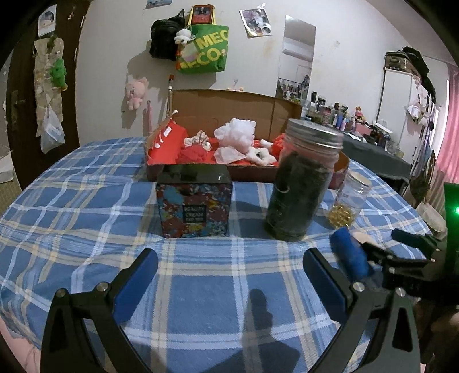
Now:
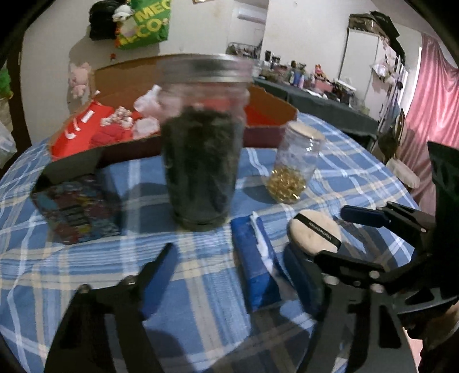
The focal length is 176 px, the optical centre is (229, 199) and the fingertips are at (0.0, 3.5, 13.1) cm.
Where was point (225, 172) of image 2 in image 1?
[318, 201]
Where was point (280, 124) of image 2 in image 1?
[339, 170]
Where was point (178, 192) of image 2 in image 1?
[285, 211]
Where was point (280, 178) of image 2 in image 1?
[338, 211]
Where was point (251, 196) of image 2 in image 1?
[318, 223]
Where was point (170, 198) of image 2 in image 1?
[267, 215]
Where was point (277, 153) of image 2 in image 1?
[337, 193]
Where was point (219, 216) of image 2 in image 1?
[303, 232]
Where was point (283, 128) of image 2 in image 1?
[344, 174]
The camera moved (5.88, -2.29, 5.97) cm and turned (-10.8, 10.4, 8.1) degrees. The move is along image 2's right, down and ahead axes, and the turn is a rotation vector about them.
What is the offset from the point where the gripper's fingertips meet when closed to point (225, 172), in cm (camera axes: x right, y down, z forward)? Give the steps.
In image 1: (318, 201)
Lens distortion: too large to triangulate
Depth ≈ 11.3 cm
Right of the camera = (x - centre x) * depth / focal length = (225 - 229) * 11.3 / 176 = -0.3 cm
Down from the camera = (y - centre y) * depth / focal length = (172 - 199) * 11.3 / 176 = -1.7 cm
From the fingertips = (right, down, depth) - fingertips = (-0.3, -1.7, 11.3) - (0.0, 3.5, 13.1) = (-0.3, -5.2, -1.8) cm
If I closed now, would that point be between the fingertips? no
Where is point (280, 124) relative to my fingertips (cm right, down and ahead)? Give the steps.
In image 1: (339, 170)
Lens distortion: too large to triangulate
Depth ≈ 26.8 cm
Right of the camera ≈ 8.4 cm
Down from the camera ≈ -12.5 cm
From the fingertips = (right, down, depth) - fingertips = (8.4, -12.5, 26.8) - (0.0, 3.5, 13.1) = (8.4, -16.0, 13.7) cm
If I closed now, would that point be between the fingertips? no
